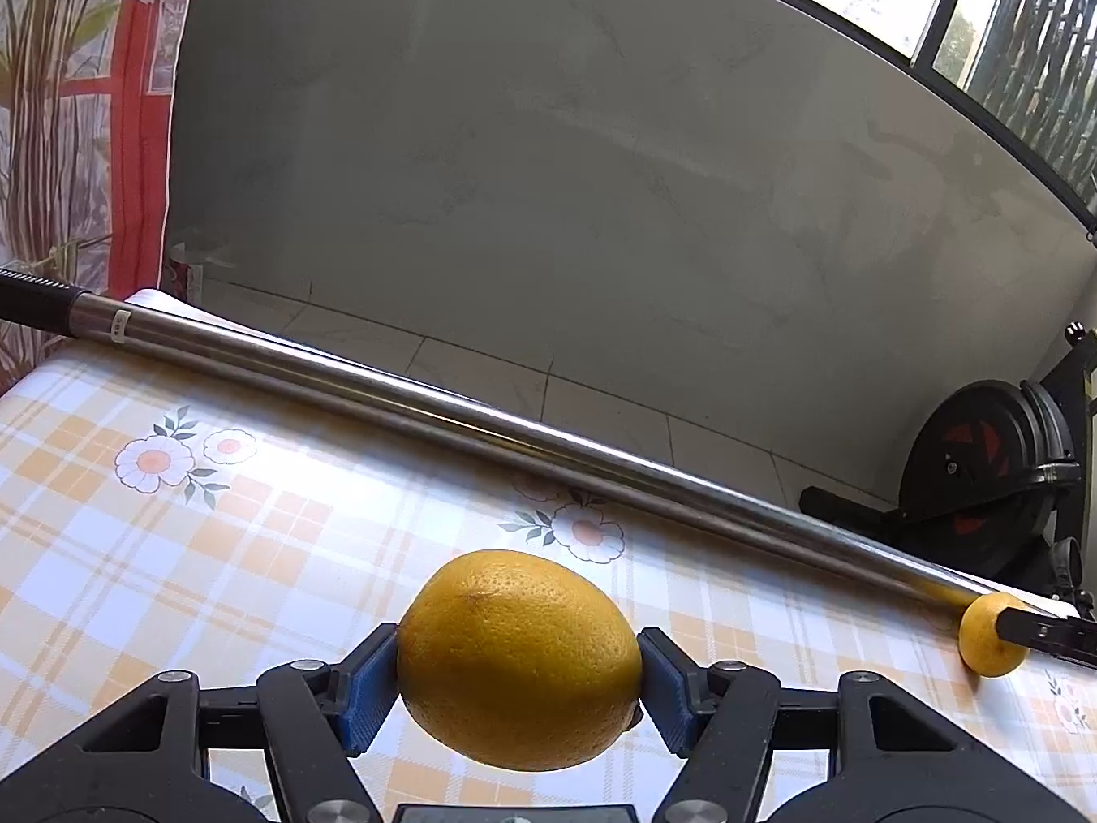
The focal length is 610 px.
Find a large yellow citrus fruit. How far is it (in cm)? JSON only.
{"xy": [517, 661], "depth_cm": 11.9}
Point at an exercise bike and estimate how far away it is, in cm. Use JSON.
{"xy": [995, 492], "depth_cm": 92.4}
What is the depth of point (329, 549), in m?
0.265
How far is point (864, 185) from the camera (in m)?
0.993
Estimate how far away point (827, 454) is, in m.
1.418
